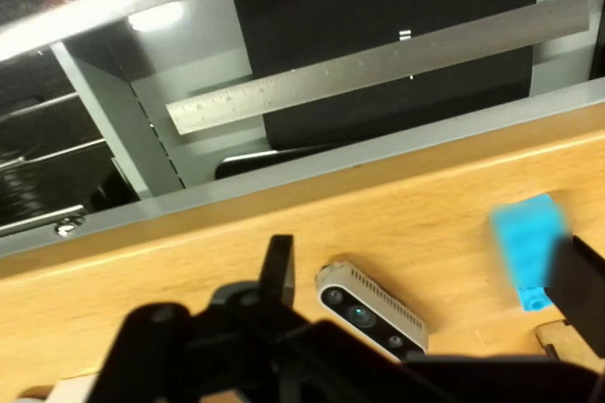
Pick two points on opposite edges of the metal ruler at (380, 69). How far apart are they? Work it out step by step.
Real size: about 2.5 cm
Edge pixels: (375, 48), (384, 82)
Size in the image = sqrt((384 - 375)^2 + (82 - 48)^2) = 35 px
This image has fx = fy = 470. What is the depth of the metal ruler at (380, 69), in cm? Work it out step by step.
Distance from the camera = focal length * real size / size in the image = 470 * 2.5 / 35 = 33.6 cm
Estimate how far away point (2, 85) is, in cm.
128.9
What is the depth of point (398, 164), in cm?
29.5
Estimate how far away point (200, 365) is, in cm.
11.1
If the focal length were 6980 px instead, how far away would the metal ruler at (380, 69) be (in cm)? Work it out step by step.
Distance from the camera = focal length * real size / size in the image = 6980 * 2.5 / 35 = 498.6 cm
